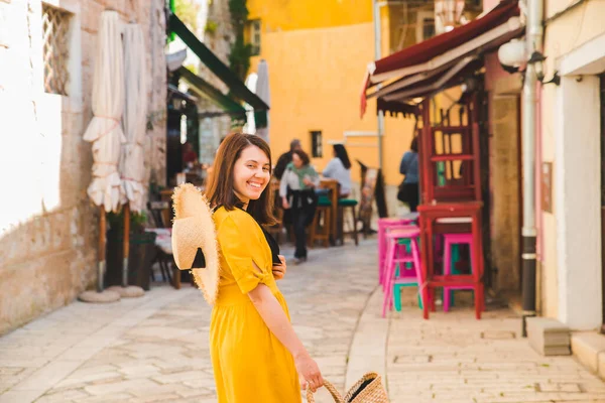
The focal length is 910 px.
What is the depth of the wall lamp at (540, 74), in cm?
709.4
